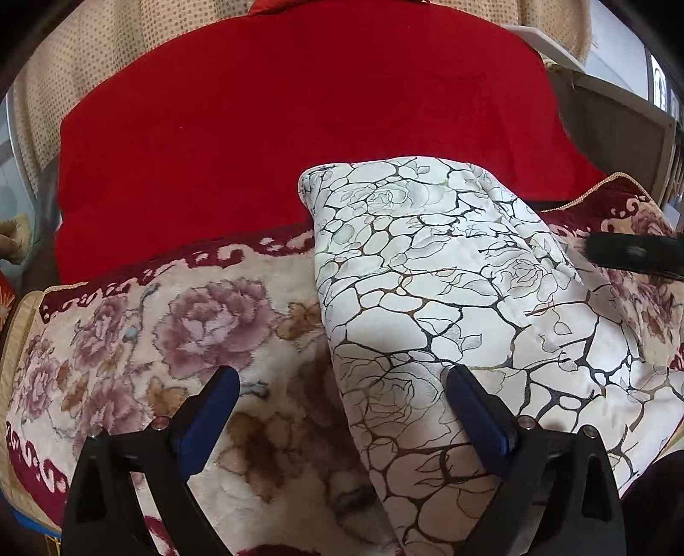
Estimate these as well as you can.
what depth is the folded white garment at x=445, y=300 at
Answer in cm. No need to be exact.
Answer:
15 cm.
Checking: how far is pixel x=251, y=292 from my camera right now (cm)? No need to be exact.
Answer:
28 cm.
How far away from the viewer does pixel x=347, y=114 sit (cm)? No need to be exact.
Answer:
38 cm.
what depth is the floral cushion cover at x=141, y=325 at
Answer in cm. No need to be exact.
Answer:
25 cm.
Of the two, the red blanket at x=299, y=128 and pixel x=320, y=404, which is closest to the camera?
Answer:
Pixel x=320, y=404.
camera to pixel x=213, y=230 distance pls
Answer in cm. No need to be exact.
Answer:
40 cm.
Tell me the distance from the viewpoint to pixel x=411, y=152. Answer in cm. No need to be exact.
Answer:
40 cm.
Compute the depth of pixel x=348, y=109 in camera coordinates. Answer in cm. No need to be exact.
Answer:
38 cm.
